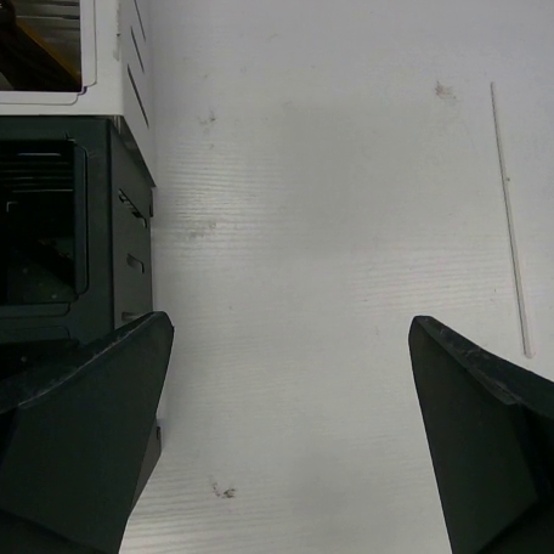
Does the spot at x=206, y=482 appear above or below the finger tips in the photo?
The spot at x=206, y=482 appears below the finger tips in the photo.
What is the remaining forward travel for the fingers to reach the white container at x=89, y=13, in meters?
Still 0.152 meters.
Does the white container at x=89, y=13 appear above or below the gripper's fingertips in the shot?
In the shot, the white container at x=89, y=13 is above the gripper's fingertips.
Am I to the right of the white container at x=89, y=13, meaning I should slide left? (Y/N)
Y.
